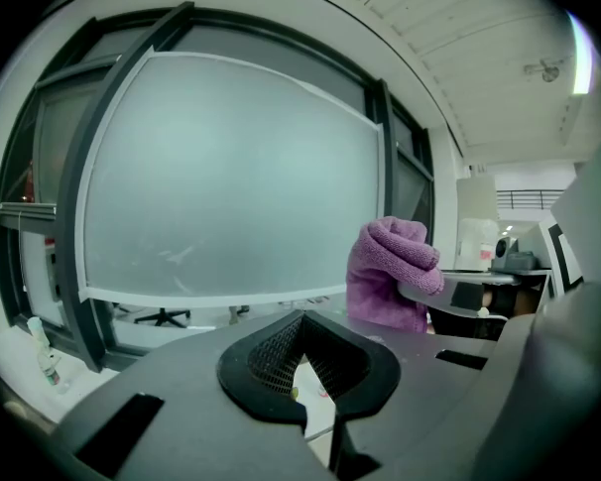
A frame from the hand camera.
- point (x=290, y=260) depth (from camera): 27.9 inches
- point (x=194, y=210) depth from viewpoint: 20.0 inches
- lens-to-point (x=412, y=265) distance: 3.3 inches
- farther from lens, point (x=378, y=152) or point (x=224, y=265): Point (x=378, y=152)
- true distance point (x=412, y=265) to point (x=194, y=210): 25.9 inches
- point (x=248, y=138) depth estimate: 22.4 inches
